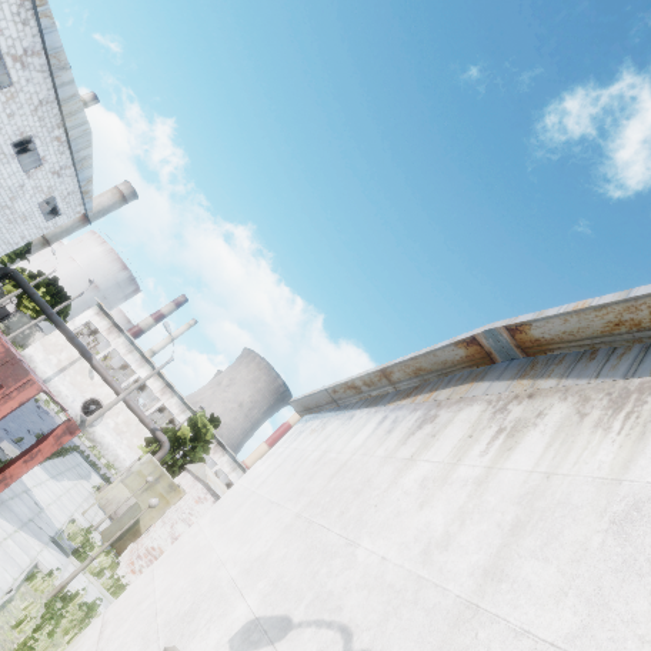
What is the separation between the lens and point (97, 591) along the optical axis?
55.7ft

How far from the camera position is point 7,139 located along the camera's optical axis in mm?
22333

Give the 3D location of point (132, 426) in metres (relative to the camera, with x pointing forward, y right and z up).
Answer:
(51.97, -20.96, -11.02)

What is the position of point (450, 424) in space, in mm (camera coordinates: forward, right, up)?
(6526, 1836, -1432)

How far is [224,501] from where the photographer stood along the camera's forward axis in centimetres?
1204

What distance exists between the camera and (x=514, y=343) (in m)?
6.59

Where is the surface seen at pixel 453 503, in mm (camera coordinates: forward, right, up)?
(4908, 1408, -1925)

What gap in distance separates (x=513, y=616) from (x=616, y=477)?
137 cm

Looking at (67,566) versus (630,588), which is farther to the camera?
(67,566)

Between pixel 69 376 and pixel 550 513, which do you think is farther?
pixel 69 376

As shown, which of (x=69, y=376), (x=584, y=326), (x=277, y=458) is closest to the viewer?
(x=584, y=326)

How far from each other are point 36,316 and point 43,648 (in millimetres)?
73497

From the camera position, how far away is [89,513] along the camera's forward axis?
2537 centimetres

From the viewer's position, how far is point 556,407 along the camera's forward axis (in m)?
5.00

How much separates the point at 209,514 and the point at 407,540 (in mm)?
8476

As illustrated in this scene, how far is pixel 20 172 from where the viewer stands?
2501 cm

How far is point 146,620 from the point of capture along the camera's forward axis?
28.6 feet

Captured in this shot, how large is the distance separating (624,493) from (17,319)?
3087 inches

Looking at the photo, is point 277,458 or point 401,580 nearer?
point 401,580

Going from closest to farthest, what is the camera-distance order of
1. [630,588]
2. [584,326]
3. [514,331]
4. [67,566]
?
1. [630,588]
2. [584,326]
3. [514,331]
4. [67,566]

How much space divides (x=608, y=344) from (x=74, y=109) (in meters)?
26.0

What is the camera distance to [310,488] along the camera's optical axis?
839 cm

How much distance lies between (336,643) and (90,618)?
44.1 feet
